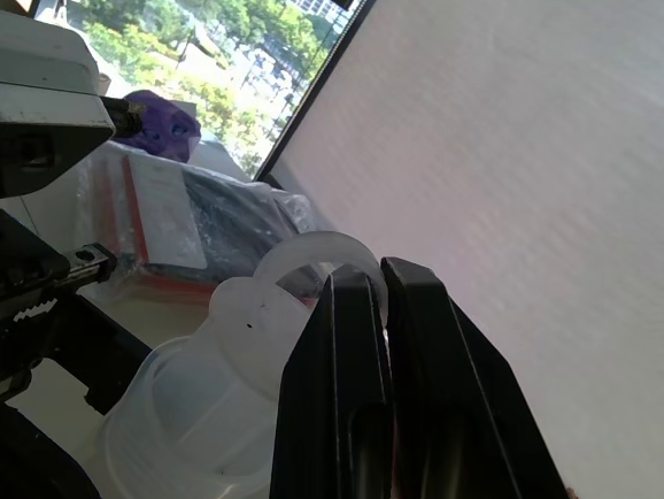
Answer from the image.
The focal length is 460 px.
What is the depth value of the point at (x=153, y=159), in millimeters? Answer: Roughly 504 mm.
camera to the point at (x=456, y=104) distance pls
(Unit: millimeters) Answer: Roughly 819 mm.
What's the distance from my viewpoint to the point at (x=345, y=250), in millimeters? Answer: Roughly 100 mm.
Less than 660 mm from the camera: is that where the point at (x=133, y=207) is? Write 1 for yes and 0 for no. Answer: 1
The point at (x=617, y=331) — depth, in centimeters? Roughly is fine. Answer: Roughly 65 cm.
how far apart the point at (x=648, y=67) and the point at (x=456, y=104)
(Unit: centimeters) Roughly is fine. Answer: Roughly 28 cm.
